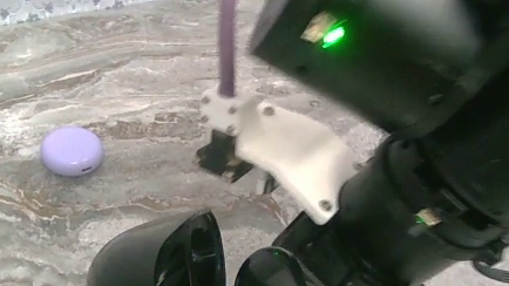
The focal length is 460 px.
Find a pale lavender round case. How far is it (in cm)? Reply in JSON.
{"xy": [69, 150], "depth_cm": 37.6}
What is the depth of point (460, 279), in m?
0.396
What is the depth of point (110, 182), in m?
0.386
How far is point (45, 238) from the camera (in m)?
0.335
